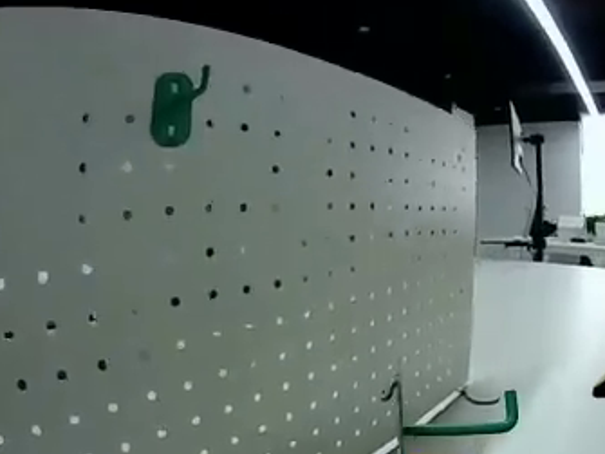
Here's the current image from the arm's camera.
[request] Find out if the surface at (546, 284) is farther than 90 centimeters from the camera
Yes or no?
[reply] yes
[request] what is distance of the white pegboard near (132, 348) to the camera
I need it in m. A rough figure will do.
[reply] I'd estimate 0.20 meters.
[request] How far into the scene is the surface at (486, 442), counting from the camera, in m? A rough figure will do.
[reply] I'd estimate 0.34 meters.
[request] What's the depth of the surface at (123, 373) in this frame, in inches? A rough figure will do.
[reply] Approximately 7 inches.
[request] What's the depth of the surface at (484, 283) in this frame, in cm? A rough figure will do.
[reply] Its depth is about 123 centimeters.
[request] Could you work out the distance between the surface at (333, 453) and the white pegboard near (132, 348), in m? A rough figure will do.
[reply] About 0.21 meters.
